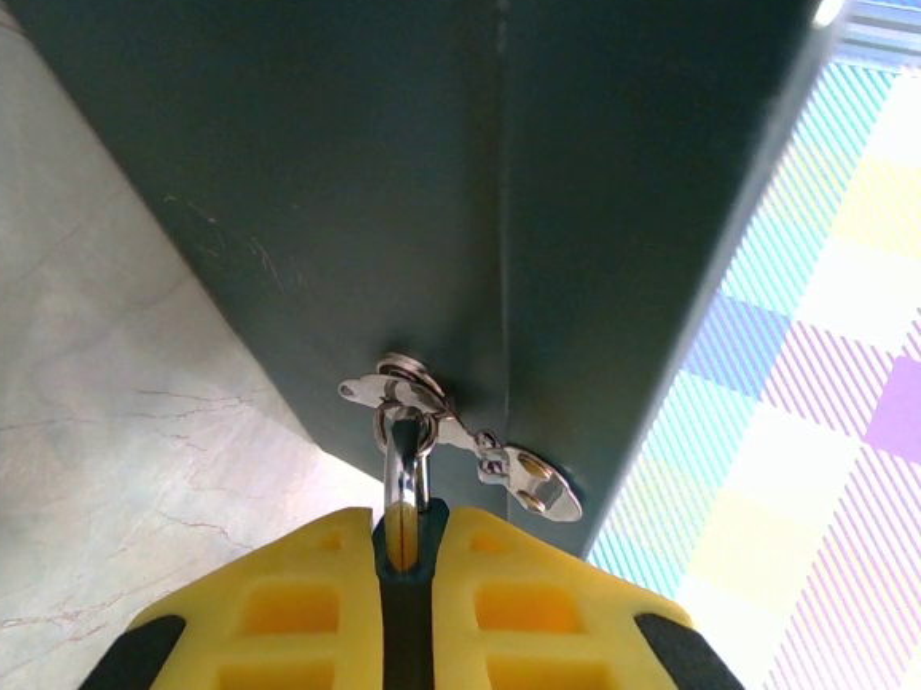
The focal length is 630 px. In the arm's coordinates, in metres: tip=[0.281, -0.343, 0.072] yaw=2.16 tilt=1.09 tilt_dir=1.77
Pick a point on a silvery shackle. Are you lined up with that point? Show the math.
Silvery shackle: at (405, 475)
Spot straight below the gripper: (152, 407)
Error right in the picture ≈ 0.006 m
Error up in the picture ≈ 0.008 m, after correcting for the viewing angle (in raw pixels, the point is below the landing spot)
Picture right, in the arm's axes = (cos(yaw), sin(yaw)) = (cos(2.16), sin(2.16)) = (-0.556, 0.831)
Picture up, in the arm's axes = (-sin(yaw), cos(yaw)) = (-0.831, -0.556)
Move = error right · picture right + error up · picture up = 0.006 · (-0.556, 0.831) + 0.008 · (-0.831, -0.556) = (-0.010, 0.001) m
Target = tip + move = (0.281, -0.343) + (-0.010, 0.001) = (0.271, -0.342) m
Length of the move = √((-0.010)² + 0.001²) = 0.010 m
Lined up (within 0.02 m)? 0.010 < 0.02, so yes
